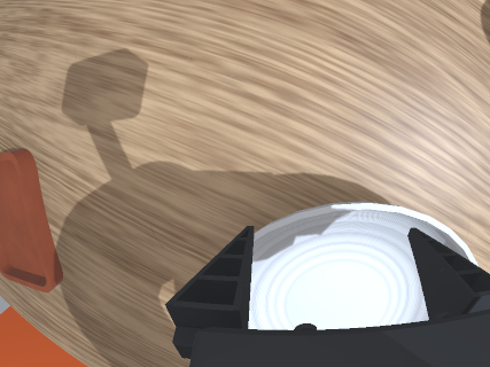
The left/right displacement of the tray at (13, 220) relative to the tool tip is 310 millimetres to the left.
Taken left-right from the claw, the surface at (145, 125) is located 111 millimetres to the left.
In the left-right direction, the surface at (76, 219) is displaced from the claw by 195 millimetres to the left.
